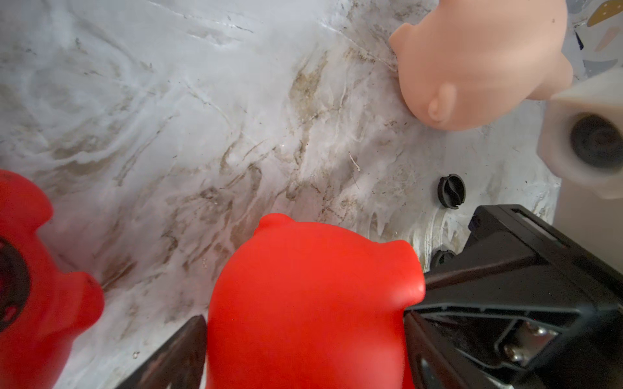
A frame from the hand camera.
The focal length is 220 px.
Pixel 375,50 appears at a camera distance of 21 cm.
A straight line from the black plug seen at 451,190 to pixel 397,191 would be 7 cm long.
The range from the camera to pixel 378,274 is 9 cm.
